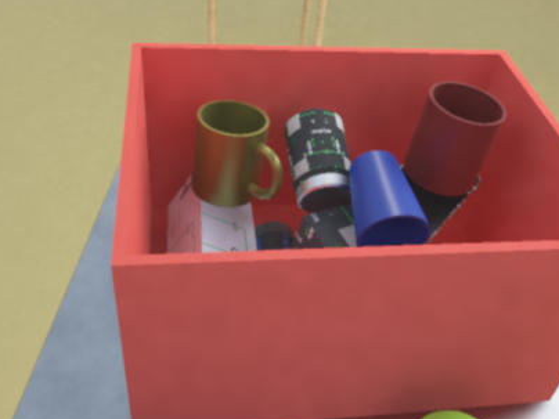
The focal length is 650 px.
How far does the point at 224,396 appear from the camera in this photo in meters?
0.56

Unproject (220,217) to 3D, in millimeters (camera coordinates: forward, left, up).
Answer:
(673, 60, -8)

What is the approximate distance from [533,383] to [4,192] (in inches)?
67.82

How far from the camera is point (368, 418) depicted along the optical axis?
0.61m

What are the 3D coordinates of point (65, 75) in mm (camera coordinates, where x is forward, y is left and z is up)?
(2453, 798, 502)

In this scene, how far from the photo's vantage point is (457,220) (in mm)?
821

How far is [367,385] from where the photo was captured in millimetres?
577

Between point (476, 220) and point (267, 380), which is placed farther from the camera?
point (476, 220)

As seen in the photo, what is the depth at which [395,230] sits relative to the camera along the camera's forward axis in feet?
2.00

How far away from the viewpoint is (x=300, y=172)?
0.63m

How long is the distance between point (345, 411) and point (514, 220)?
0.879 ft

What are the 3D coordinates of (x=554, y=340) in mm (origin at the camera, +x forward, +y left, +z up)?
(566, -241, -115)

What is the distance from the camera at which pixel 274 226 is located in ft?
2.34

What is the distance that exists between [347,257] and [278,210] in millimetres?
354

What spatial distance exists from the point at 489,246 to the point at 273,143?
0.33 m

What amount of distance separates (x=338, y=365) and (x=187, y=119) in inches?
12.53

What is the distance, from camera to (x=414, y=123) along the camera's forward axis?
753 mm

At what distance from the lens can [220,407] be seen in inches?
22.46

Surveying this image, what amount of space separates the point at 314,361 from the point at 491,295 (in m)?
0.15
